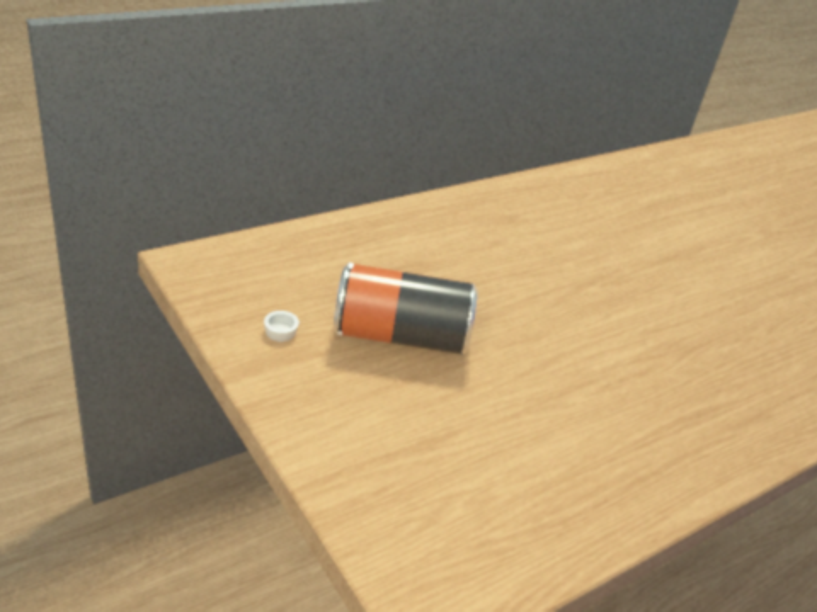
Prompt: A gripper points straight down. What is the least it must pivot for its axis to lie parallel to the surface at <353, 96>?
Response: 0°

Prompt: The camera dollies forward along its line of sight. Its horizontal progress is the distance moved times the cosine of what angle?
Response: 38°

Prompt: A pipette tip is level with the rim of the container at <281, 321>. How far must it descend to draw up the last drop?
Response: 0.9 cm

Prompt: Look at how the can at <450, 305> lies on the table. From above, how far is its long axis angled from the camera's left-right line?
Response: 5°

